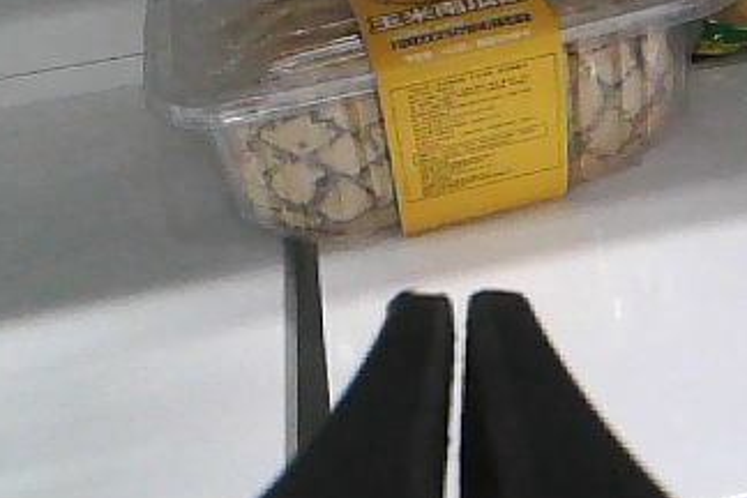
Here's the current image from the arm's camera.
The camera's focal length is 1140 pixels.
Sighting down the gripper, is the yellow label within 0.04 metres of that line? no
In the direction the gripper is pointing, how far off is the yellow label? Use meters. 0.340
